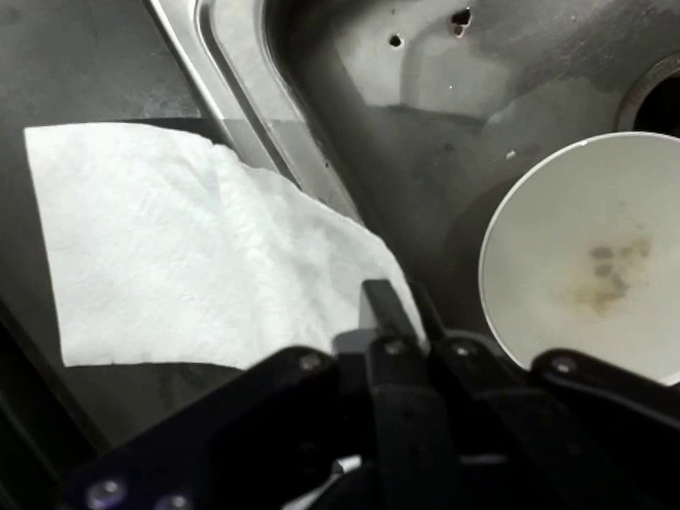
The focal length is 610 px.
So how far away from us is the spot at (8, 137) in this picture? Reply in plain English.
The camera depth at the spot at (8, 137) is 33.7 centimetres.

Depth of the round white bowl at pixel (677, 262) from the viewer? Reply in plain English.
The z-distance from the camera to the round white bowl at pixel (677, 262) is 44.2 centimetres.

If you measured straight from the spot at (590, 79) to the round white bowl at pixel (677, 262) with a ruler, what would you get? Reply in plain English.
The actual distance between the spot at (590, 79) and the round white bowl at pixel (677, 262) is close to 14.3 centimetres.

Compute the depth difference, the spot at (590, 79) minus the spot at (33, 447). Reply in plain English.
The front-to-back separation from the spot at (33, 447) back to the spot at (590, 79) is 11.7 centimetres.

Camera-to-spot at (365, 2) range? Reply in plain English.
The spot at (365, 2) is at a depth of 43.9 centimetres.

How far back from the lens is the spot at (191, 46)? Reply in plain English.
The picture puts the spot at (191, 46) at a depth of 32.0 centimetres.

